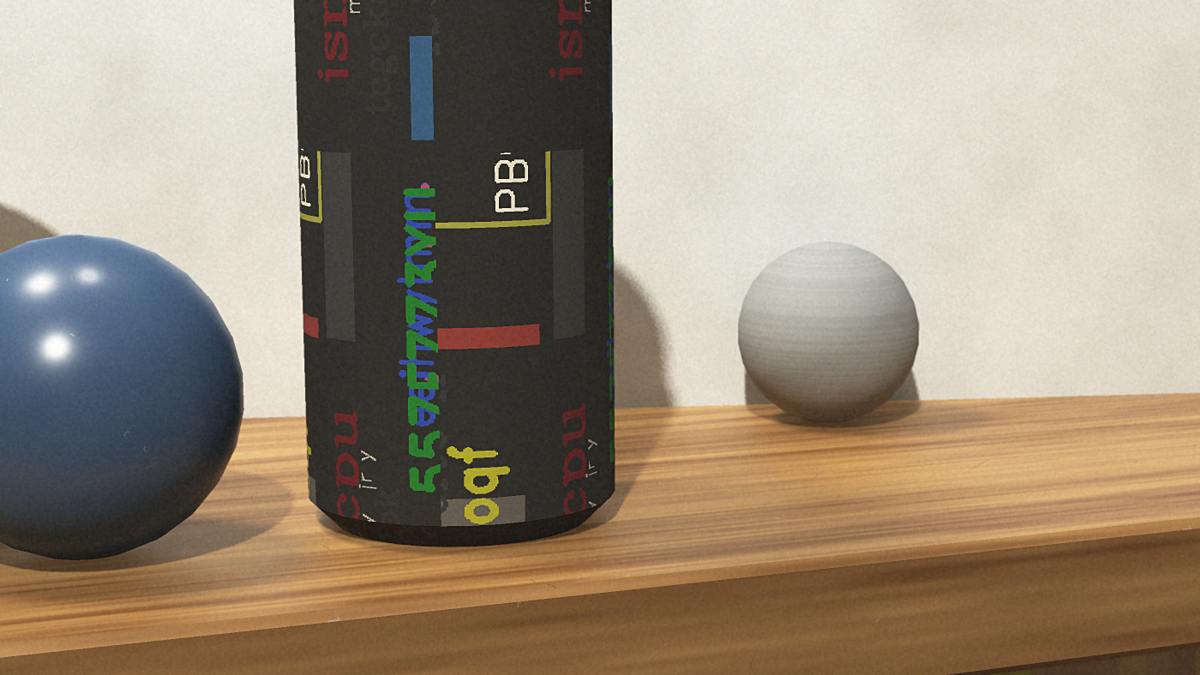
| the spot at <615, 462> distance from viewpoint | 514 millimetres |
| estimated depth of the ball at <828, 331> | 536 millimetres |
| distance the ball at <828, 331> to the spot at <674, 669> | 150 millimetres |
